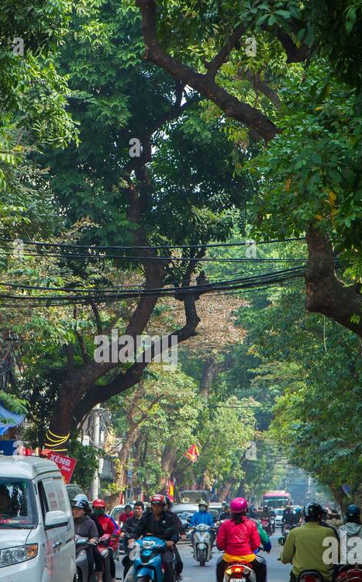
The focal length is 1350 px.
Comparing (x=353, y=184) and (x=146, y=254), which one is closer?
(x=353, y=184)

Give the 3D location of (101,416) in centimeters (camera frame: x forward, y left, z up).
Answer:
(7702, 456, -714)

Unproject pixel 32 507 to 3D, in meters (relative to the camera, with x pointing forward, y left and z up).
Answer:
(14.49, 1.60, -2.33)

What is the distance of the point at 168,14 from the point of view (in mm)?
23520

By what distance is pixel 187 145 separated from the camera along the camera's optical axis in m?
42.1

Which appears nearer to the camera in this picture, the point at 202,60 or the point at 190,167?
the point at 202,60

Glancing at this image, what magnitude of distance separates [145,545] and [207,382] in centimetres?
5571

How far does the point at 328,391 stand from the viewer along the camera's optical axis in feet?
142

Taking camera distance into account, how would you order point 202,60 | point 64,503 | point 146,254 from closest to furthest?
point 64,503 < point 202,60 < point 146,254

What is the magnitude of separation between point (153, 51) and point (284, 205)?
184 inches

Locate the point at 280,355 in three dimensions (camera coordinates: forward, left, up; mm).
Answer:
(45443, -3348, -2143)

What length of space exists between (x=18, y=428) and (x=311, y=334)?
12.0m

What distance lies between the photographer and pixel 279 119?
751 inches

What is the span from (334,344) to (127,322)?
712 centimetres

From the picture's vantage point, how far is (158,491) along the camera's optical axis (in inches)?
3008

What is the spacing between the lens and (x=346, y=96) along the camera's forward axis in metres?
14.1

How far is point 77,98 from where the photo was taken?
4095 centimetres

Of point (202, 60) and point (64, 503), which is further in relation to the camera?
point (202, 60)

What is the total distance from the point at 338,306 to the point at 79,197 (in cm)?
2114

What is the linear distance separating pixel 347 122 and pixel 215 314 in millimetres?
43929

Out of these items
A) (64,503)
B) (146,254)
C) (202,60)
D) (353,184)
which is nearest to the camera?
(353,184)

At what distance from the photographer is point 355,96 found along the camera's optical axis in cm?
1246

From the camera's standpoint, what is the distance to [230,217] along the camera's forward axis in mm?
42842
